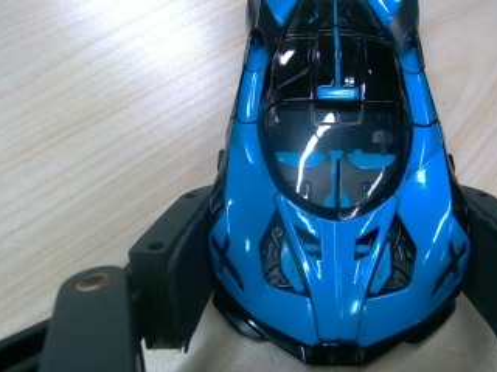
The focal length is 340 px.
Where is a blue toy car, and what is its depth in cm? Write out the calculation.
Pixel: (339, 222)
Edge pixels: (216, 182), (455, 182)
Size in pixels = 455 - 216 = 239 px
Real size ≈ 5.9 cm
Depth = focal length · real size / size in pixels = 340 · 5.9 / 239 = 8.4 cm
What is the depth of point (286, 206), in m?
0.080
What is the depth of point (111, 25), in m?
0.165
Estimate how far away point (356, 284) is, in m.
0.073
